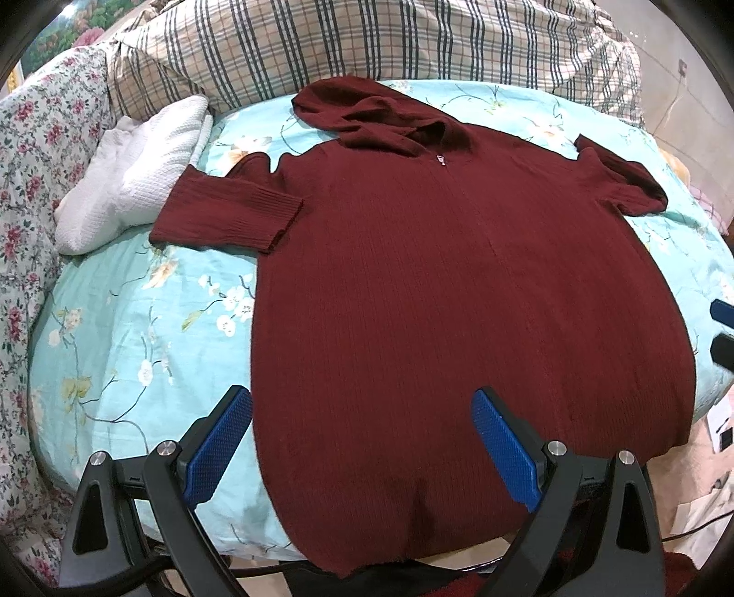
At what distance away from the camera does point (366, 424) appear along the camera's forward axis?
19.2 cm

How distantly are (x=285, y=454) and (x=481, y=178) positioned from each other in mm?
385

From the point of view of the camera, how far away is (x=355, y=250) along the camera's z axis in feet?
0.900

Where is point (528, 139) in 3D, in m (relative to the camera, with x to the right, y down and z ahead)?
(0.305, -0.306, 0.386)

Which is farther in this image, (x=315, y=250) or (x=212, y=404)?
(x=315, y=250)

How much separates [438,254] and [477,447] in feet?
0.579

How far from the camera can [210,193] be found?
329mm

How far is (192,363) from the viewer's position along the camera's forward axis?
225mm

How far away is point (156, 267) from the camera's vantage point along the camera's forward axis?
0.294m

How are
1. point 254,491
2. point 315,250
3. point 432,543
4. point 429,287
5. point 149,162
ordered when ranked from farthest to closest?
point 149,162 → point 315,250 → point 429,287 → point 254,491 → point 432,543

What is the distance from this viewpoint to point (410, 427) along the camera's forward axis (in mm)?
188

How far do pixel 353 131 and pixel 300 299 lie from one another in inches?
11.59

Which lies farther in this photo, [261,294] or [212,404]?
[261,294]

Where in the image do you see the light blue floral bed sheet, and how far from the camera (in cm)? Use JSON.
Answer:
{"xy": [137, 331], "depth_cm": 24.3}

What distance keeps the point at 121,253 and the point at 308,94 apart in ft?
1.416

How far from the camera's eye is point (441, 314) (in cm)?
23.1

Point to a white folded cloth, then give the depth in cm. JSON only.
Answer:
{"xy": [133, 179], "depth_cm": 30.1}

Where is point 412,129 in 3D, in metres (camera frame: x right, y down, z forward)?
(0.079, -0.276, 0.375)

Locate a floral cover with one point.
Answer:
(27, 152)

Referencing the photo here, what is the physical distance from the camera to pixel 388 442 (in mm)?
184
